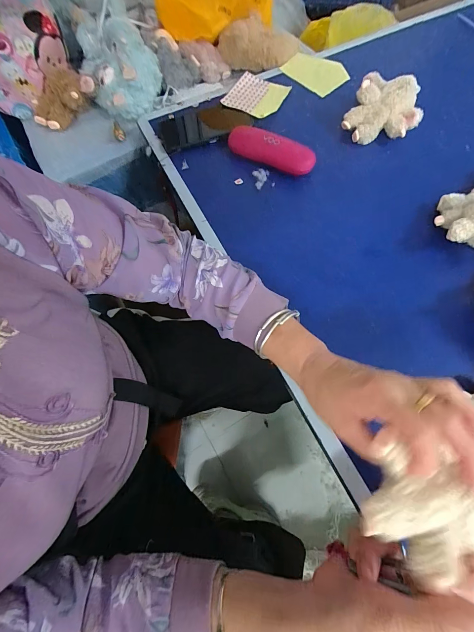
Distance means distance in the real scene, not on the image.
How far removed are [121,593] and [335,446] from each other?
25.2cm

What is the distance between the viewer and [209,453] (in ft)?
2.669

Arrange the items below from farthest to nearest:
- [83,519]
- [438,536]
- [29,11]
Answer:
[29,11], [83,519], [438,536]

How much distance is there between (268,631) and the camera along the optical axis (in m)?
0.220

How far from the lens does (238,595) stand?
246 millimetres

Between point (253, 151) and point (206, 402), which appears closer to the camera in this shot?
point (253, 151)

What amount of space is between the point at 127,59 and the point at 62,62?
14.5cm

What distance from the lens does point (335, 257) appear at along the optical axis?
0.425 meters

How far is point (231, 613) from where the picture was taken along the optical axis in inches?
9.30

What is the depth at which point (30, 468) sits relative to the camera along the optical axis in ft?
0.770

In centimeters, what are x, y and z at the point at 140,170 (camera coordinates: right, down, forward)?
(-19.3, -29.3, 57.8)

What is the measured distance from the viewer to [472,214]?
1.221 feet

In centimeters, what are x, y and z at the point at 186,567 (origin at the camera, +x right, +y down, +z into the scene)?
(-4.9, 24.7, 28.2)

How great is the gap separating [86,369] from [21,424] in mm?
70

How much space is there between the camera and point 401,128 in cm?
47.4

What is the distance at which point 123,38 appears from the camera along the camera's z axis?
0.522m

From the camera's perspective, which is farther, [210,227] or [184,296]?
[210,227]

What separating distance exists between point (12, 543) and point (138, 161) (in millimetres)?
589

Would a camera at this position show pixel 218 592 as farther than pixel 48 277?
Yes

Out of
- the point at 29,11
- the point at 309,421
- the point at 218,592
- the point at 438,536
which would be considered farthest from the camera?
the point at 29,11

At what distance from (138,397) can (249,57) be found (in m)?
0.683

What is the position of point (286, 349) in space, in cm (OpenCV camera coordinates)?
(5.2, 3.6, 30.2)

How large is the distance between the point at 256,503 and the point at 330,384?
0.618 m
